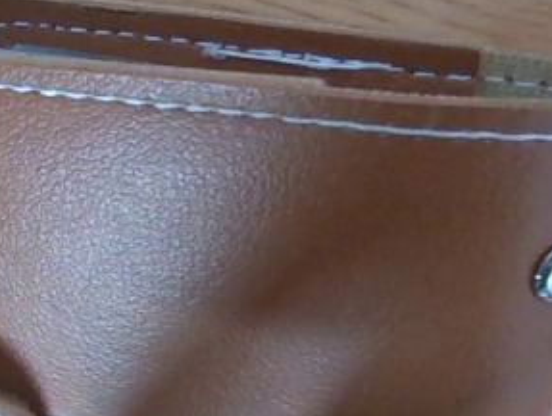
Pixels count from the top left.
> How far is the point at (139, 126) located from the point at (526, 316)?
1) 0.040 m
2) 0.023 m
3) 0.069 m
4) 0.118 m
1
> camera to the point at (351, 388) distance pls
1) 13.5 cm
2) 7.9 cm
2
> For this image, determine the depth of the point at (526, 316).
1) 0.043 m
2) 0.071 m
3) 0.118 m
2
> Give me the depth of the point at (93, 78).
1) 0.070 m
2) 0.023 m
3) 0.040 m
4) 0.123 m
1
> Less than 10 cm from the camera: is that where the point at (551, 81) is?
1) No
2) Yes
2
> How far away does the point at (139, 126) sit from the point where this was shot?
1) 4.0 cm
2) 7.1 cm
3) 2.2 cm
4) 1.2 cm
2
